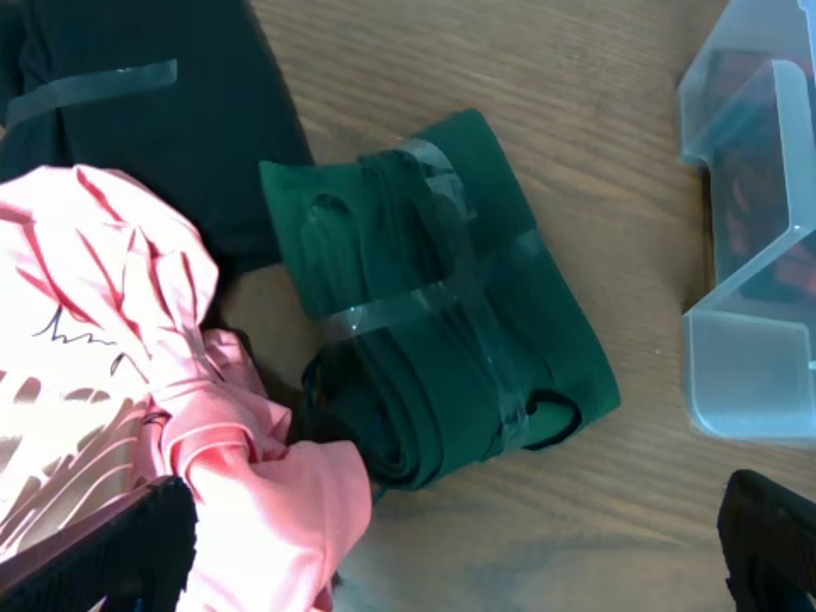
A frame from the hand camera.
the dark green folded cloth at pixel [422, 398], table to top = 5.9 centimetres
